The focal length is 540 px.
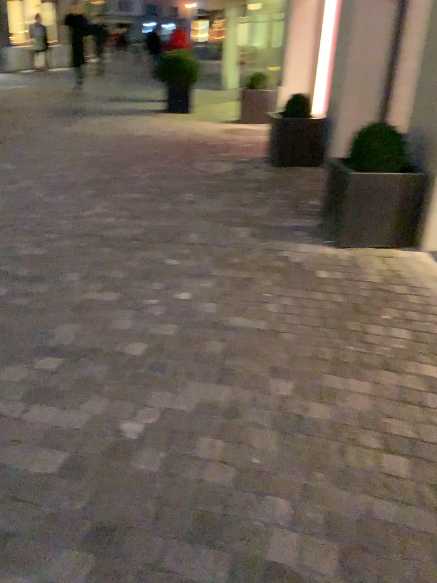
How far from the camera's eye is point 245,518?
156cm

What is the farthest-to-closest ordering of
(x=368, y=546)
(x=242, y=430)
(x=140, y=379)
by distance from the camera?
(x=140, y=379), (x=242, y=430), (x=368, y=546)

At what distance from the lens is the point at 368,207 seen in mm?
3627

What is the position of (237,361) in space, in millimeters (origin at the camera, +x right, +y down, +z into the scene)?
(80, 293, 2301)

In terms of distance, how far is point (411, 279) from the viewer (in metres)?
3.25

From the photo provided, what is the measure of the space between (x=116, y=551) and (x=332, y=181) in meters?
2.85

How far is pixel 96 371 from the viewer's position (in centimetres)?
217

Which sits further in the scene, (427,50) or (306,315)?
(427,50)

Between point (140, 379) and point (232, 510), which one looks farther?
point (140, 379)

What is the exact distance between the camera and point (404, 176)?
3.53m

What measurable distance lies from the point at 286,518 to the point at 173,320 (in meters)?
1.21

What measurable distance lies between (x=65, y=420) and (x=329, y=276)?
6.05 ft

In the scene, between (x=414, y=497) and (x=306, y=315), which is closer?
(x=414, y=497)

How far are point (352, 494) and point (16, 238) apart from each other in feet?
8.84

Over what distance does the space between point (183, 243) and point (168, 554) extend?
238cm

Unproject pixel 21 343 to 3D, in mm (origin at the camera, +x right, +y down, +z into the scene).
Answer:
(-843, 223, 2329)

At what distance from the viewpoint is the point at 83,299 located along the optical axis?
9.00 feet

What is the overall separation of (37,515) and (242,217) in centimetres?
296

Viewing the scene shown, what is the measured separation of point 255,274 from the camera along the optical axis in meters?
3.17

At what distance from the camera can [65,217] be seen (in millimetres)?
3947

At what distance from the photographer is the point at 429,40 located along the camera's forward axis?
10.9ft

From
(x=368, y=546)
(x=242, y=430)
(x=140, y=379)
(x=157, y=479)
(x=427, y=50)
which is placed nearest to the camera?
(x=368, y=546)

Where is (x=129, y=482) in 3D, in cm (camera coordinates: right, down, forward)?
(-27, 57, 165)
